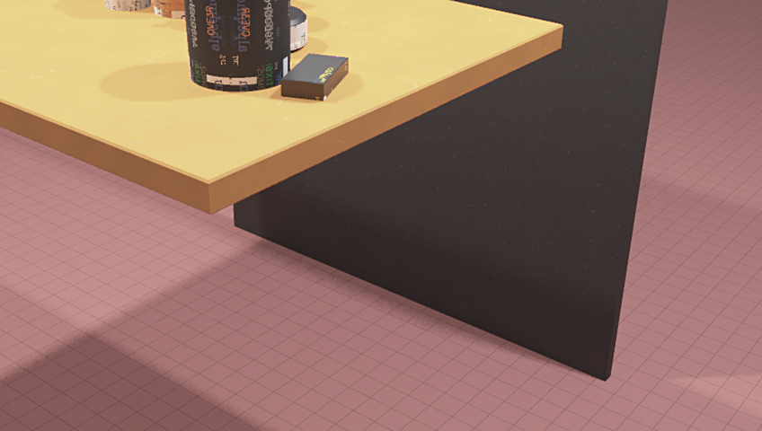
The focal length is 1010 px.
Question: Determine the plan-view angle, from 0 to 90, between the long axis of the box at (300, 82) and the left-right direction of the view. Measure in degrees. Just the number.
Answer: 75

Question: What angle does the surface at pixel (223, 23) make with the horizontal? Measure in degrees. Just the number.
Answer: 89

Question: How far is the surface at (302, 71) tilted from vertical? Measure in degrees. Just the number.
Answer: 90

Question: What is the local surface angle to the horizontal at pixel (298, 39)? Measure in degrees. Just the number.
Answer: 90

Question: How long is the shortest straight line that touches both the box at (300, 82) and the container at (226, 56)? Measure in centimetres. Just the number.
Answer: 0.9

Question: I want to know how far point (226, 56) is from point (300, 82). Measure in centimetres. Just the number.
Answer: 7.2

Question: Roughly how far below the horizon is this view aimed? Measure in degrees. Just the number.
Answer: 27

